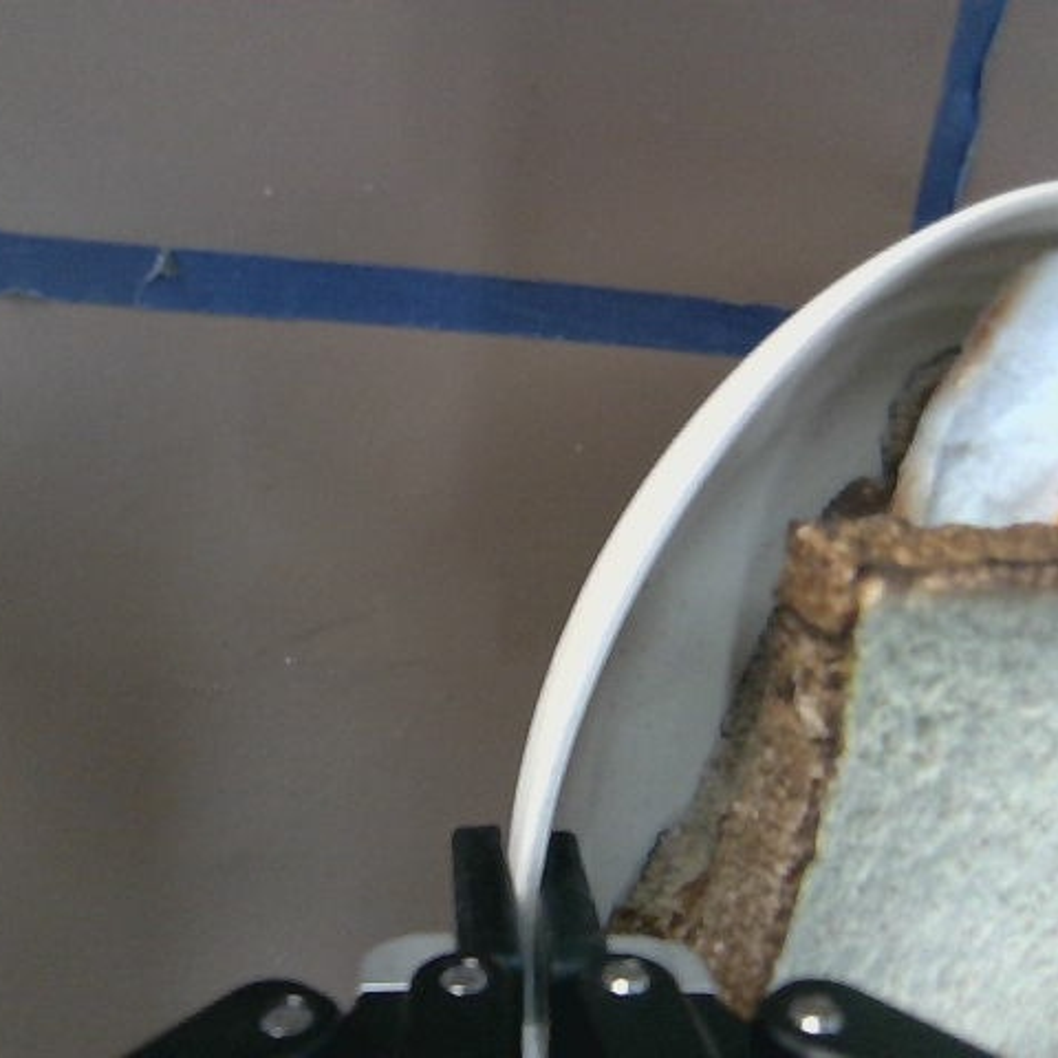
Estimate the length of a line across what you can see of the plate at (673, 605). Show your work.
Actual size ≈ 12.6 cm
Edge pixels: (510, 850), (1009, 191)
Size in the image = √((1009 - 510)² + (850 - 191)²) = 827 px
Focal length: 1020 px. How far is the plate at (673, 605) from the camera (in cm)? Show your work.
Distance = focal length × actual size / size in the image = 1020 × 12.6 / 827 = 15.5 cm
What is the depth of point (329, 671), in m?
0.196
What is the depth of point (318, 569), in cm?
18.9
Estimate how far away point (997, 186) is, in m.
0.195
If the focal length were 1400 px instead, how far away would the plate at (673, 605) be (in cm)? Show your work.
Distance = focal length × actual size / size in the image = 1400 × 12.6 / 827 = 21.3 cm
